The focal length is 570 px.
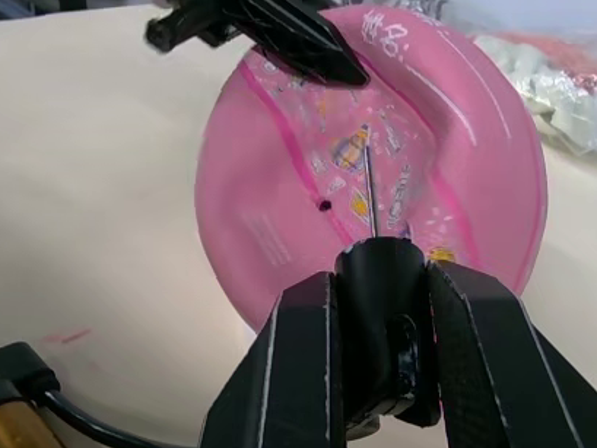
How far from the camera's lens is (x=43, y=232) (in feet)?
1.129

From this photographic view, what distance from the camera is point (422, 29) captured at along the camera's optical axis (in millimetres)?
221

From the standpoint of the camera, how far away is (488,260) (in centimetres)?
19.9

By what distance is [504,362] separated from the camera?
0.065 m

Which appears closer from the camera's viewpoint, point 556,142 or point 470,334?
point 470,334

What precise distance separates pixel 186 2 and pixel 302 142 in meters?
0.081

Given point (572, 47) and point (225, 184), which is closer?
point (225, 184)

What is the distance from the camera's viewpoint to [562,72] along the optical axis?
21.44 inches

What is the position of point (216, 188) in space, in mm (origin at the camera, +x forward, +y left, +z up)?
(245, 34, 15)

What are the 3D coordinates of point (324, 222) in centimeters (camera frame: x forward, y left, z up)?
(23.2, -1.1, 0.1)

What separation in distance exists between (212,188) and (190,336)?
0.279ft

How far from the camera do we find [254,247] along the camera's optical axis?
9.32 inches

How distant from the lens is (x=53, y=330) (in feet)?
0.928

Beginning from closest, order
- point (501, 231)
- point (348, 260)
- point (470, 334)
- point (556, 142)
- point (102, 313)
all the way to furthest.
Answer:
1. point (470, 334)
2. point (348, 260)
3. point (501, 231)
4. point (102, 313)
5. point (556, 142)

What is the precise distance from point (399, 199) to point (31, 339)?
18.6 cm

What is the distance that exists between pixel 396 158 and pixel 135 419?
154mm

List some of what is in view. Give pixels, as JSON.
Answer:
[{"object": "needle", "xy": [371, 190]}]

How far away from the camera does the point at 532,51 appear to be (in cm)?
57.9
